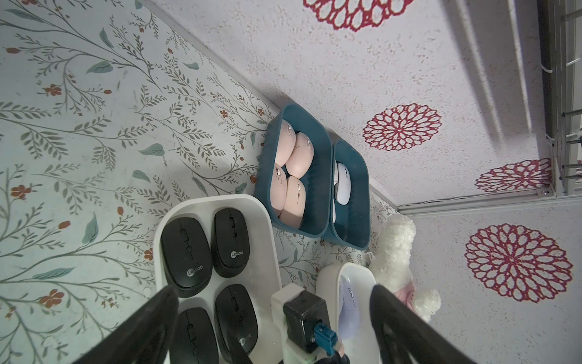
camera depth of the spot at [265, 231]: 13 in.
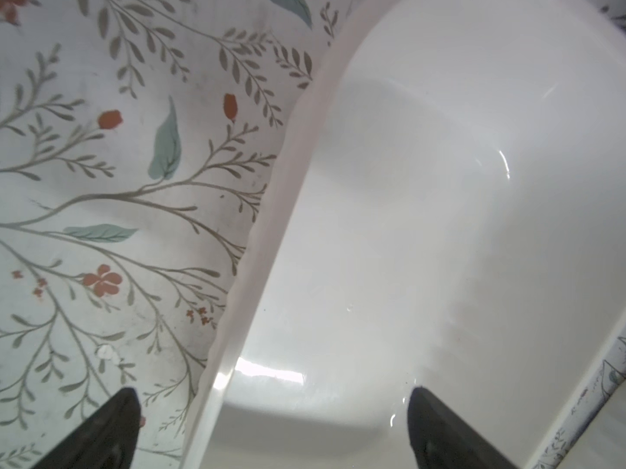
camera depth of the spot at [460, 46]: 6 in.
